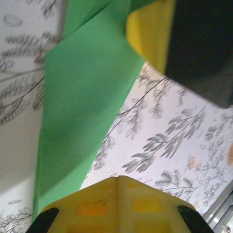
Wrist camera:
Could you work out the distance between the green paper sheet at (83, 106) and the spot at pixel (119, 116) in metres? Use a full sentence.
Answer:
Between the green paper sheet at (83, 106) and the spot at pixel (119, 116), the distance is 0.029 meters.
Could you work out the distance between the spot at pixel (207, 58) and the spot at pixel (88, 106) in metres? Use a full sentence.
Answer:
Between the spot at pixel (207, 58) and the spot at pixel (88, 106), the distance is 0.065 meters.
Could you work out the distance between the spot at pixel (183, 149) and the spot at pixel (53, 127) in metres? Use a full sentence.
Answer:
Between the spot at pixel (183, 149) and the spot at pixel (53, 127), the distance is 0.131 meters.
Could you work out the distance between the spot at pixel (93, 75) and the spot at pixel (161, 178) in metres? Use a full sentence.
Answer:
Between the spot at pixel (93, 75) and the spot at pixel (161, 178), the distance is 0.116 meters.
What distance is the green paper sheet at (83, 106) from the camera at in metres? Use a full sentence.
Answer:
The green paper sheet at (83, 106) appears at a camera distance of 0.108 meters.
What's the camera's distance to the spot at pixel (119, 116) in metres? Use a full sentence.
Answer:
The range from the camera to the spot at pixel (119, 116) is 0.127 meters.
